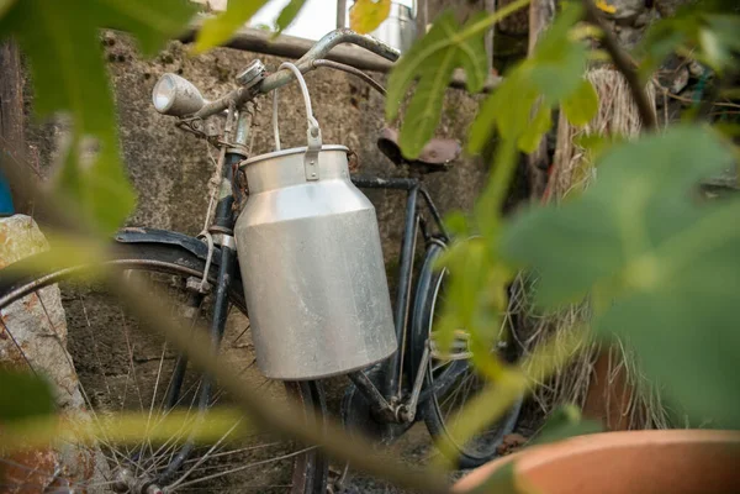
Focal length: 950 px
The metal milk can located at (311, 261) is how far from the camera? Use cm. The range from the camera to the metal milk can located at (311, 261) is 140.7 cm.
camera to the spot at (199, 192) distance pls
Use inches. Looking through the camera, the spot at (199, 192) is about 67.5 in away.
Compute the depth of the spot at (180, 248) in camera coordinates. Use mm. Relative to the camera, the spot at (180, 248) sits at a depth of 1464 mm.
